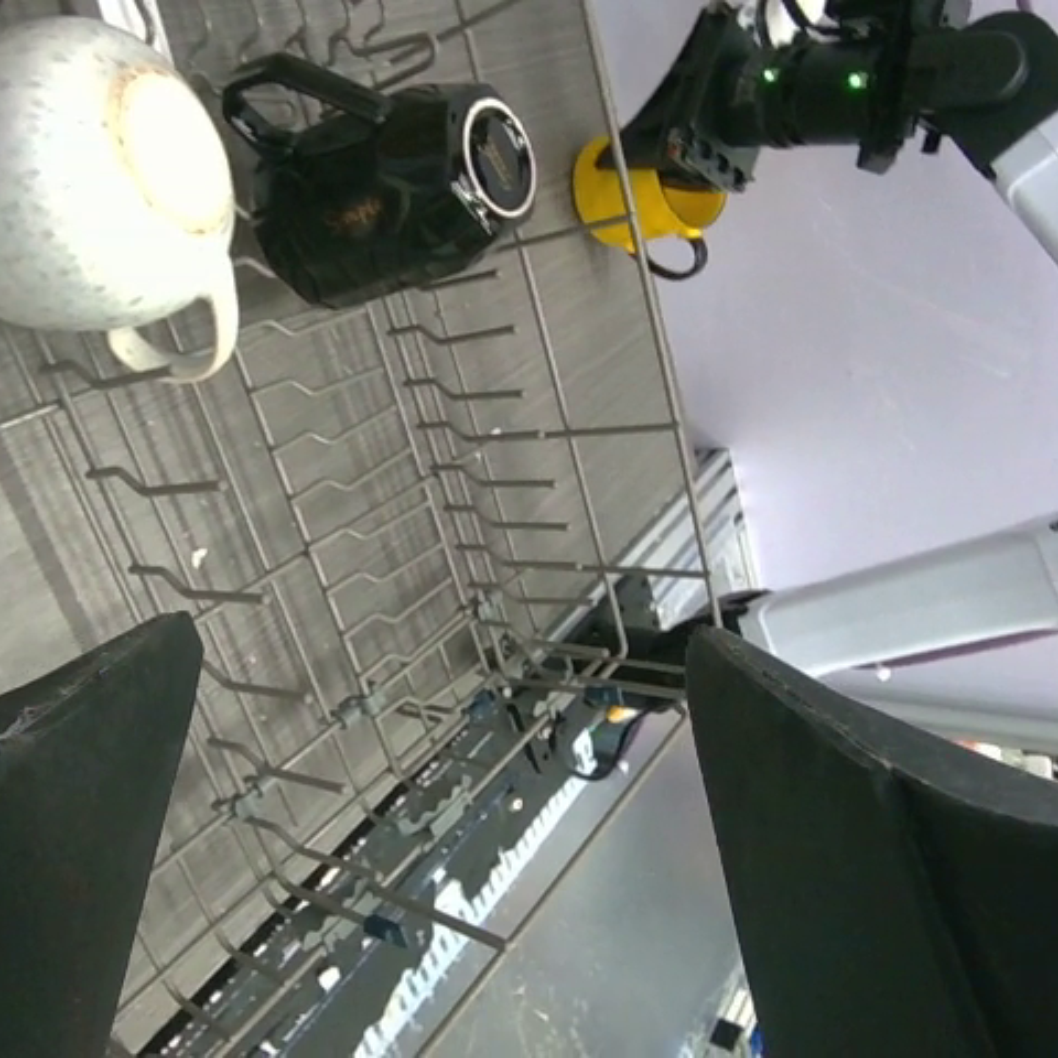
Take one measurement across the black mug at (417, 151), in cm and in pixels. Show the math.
Physical span ≈ 12.1 cm
Edges: (257, 195), (521, 123)
Span in the image = √((521 − 257)² + (195 − 123)²) = 274 px
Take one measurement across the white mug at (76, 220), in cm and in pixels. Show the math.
Physical span ≈ 9.6 cm
Edges: (36, 327), (143, 45)
Span in the image = √((143 − 36)² + (327 − 45)²) = 302 px
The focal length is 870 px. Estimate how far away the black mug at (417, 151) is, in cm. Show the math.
Depth = focal length × physical span / span in the image = 870 × 12.1 / 274 = 38.4 cm
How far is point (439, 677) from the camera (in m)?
0.55
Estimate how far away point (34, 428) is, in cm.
36.4
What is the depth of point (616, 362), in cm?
71.5
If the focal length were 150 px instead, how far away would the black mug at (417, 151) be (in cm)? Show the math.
Depth = focal length × physical span / span in the image = 150 × 12.1 / 274 = 6.6 cm
